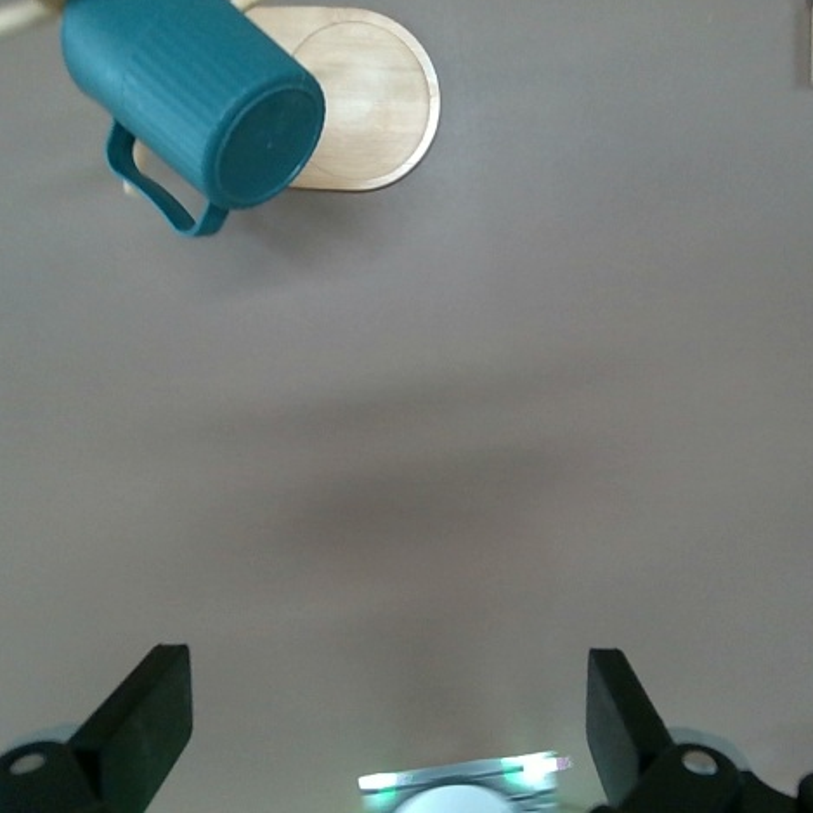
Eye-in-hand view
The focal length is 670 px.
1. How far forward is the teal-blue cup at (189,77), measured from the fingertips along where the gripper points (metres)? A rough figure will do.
Approx. 0.14 metres.
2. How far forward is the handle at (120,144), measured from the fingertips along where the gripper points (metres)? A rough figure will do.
Approx. 0.20 metres.
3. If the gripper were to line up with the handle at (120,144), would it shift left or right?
Left.
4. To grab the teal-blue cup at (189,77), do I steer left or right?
Left, that's it.
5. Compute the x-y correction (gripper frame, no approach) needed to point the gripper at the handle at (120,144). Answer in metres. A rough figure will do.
The in-plane displacement from the gripper axis to the handle at (120,144) amounts to 0.16 metres left and 0.18 metres up.
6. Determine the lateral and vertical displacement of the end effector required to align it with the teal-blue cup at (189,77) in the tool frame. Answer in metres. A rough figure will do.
The gripper should go 0.10 metres left and 0.19 metres up.
